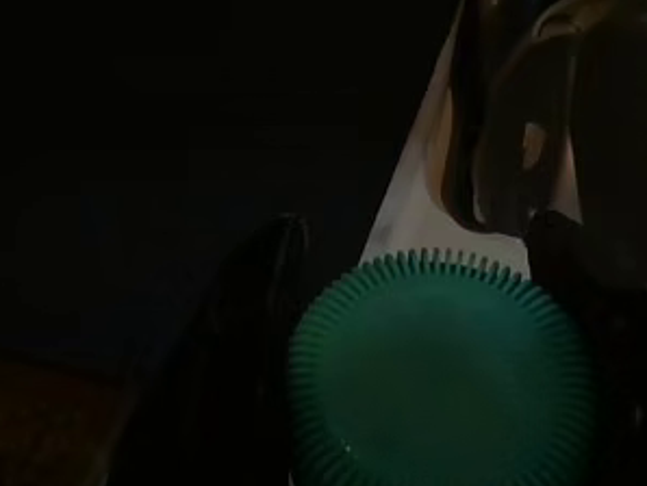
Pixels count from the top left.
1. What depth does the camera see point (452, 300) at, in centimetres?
8.9 cm
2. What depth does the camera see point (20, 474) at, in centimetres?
58.0 cm
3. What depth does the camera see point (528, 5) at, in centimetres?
56.1 cm
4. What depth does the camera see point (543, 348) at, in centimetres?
8.6 cm
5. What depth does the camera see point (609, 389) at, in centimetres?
8.5 cm
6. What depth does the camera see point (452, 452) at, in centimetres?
8.1 cm
